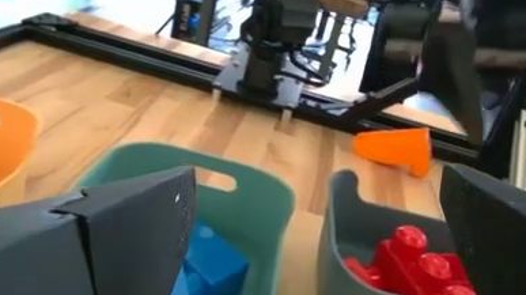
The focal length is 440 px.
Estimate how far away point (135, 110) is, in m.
0.56
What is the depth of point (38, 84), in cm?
55.6
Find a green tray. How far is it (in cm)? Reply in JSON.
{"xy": [246, 212], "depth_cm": 35.3}
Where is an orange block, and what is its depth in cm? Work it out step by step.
Location: (392, 147)
Edge pixels: (355, 152), (431, 152)
Size in pixels = 431 − 355 = 76 px
Physical size ≈ 10.0 cm
Distance = focal length × physical size ÷ size in pixels = 440 × 10.0 ÷ 76 = 57.9 cm
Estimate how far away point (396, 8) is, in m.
0.31
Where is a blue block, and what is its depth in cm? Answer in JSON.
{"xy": [216, 263], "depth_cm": 32.0}
